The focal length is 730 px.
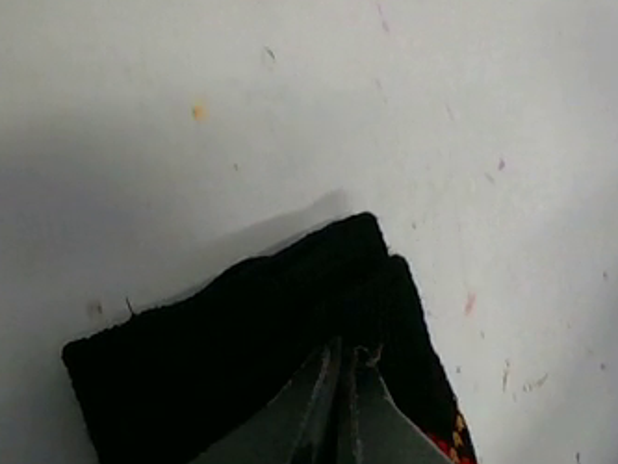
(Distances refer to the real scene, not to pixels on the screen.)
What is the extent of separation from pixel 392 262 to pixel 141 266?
0.059 m

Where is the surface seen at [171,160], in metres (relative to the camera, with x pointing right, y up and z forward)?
(-0.026, 0.013, 0.142)

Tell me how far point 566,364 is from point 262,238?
124 mm

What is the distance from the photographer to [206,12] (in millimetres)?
148

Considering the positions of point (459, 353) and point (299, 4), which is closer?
point (299, 4)

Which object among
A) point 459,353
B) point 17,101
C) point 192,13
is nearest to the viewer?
point 17,101

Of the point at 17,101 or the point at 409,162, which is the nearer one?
the point at 17,101

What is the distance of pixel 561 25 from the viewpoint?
0.227 metres

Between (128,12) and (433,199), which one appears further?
(433,199)

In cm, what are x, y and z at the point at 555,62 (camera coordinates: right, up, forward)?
(7.7, 5.3, 22.4)

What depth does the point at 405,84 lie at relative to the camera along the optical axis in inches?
7.18

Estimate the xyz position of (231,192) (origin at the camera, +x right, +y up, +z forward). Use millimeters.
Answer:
(-15, 8, 150)

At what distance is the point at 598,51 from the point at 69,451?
0.205 metres

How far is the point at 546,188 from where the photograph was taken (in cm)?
22.0

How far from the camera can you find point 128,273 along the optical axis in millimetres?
136

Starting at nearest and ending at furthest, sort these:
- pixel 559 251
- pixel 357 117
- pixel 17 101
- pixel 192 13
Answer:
pixel 17 101 → pixel 192 13 → pixel 357 117 → pixel 559 251

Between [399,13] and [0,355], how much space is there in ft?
0.393

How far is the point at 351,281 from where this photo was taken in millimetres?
160

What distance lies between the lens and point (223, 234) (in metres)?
0.149

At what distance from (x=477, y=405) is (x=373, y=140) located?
0.262ft

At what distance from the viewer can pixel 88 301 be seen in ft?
0.431

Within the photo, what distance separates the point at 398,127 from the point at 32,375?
0.101 meters

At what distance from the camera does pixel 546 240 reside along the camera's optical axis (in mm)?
219
